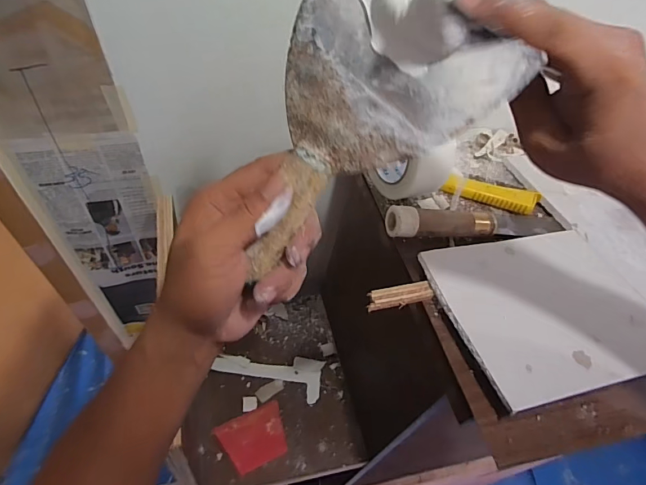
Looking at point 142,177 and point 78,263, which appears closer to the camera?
point 142,177

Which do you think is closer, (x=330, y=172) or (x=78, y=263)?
(x=330, y=172)

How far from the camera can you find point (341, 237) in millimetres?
735

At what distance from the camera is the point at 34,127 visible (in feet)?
1.521

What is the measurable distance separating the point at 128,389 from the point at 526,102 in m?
0.332

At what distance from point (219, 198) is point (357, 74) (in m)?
0.110

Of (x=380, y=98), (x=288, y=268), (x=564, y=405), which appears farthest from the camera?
(x=564, y=405)

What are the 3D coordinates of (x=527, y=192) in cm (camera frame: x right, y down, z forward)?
(25.9, -6.3, 53.4)

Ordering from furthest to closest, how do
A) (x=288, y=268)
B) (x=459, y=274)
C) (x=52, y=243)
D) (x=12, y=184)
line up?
(x=52, y=243) → (x=12, y=184) → (x=459, y=274) → (x=288, y=268)

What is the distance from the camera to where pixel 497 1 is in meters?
0.211

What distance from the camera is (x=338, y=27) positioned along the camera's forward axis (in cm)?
24.5

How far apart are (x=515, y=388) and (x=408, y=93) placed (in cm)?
26.9

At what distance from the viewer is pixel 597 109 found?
230mm

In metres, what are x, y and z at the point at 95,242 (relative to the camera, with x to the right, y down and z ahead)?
(-0.360, 0.000, 0.622)

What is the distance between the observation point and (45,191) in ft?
1.760

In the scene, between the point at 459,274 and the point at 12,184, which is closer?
the point at 459,274

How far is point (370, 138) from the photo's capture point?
232mm

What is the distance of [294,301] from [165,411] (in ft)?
1.780

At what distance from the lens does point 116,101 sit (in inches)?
18.44

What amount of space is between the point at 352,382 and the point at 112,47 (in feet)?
2.025

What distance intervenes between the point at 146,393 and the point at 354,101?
0.239m

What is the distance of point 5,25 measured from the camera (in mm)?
379

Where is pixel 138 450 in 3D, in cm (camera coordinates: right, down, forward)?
(-13.6, 15.3, 28.9)
